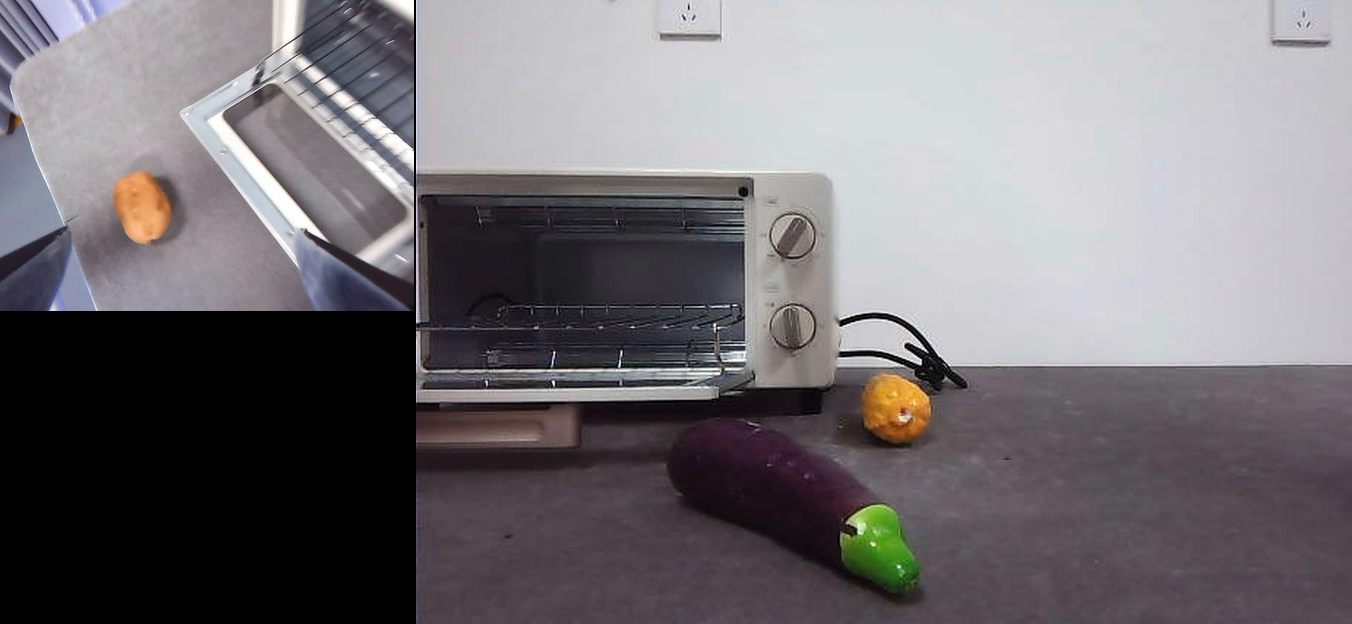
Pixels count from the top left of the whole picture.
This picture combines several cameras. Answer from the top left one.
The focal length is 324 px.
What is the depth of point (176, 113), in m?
0.489
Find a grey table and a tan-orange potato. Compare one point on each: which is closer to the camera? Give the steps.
Grey table: pixel (133, 86), depth ≈ 52.4 cm
Tan-orange potato: pixel (141, 206), depth ≈ 37.5 cm
Comparison: 37.5 < 52.4
Closer to the camera: tan-orange potato
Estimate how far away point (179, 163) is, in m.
0.454
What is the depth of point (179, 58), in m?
0.530
